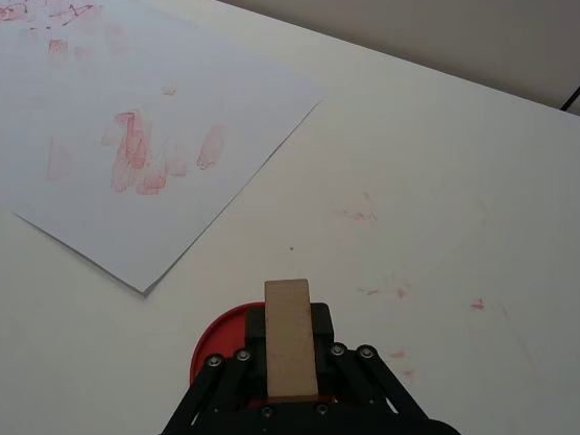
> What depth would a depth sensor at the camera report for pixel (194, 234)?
~22.7 cm
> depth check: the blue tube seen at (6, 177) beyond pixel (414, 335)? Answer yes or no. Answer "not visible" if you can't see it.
not visible
